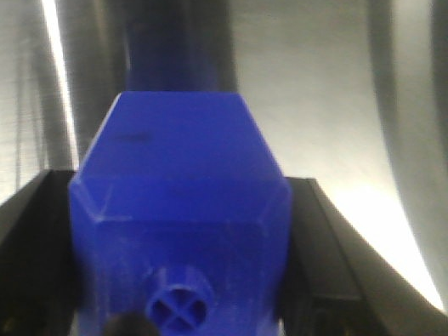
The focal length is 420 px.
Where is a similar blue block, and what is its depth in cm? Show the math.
Location: (180, 196)
Edge pixels: (70, 213), (289, 213)
Size in the image = 289 - 70 = 219 px
Physical size ≈ 4.2 cm
Depth = focal length * physical size / size in the image = 420 * 4.2 / 219 = 8.1 cm
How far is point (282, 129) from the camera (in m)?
0.193
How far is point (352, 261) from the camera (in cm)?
7.5
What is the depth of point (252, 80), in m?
0.189
